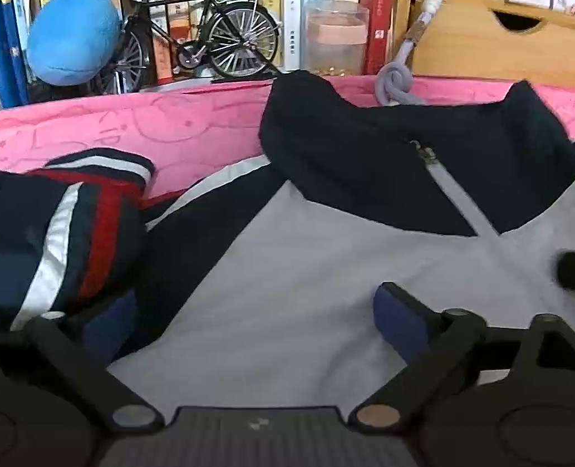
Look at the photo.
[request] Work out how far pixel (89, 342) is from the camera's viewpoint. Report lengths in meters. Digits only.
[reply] 0.103
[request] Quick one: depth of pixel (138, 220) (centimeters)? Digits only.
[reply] 16.0
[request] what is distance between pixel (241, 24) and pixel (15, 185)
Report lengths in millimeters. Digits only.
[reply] 242
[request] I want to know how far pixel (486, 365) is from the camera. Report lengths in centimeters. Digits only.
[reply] 8.6
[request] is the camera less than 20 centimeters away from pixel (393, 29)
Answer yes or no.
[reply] No
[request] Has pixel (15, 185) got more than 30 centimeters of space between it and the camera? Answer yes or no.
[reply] No
